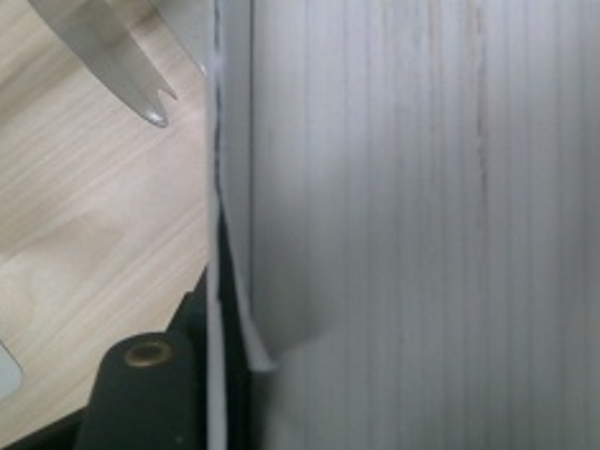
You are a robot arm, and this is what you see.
camera to the spot at pixel (519, 106) distance pls
Report lengths in centimeters. Number only.
6.8

How much is the distance from the spot at pixel (149, 54) to the spot at pixel (279, 134) (centimeters)? Number only.
24.4

Depth estimate for the spot at pixel (282, 305), please. Report lengths in centimeters. Number only.
7.2

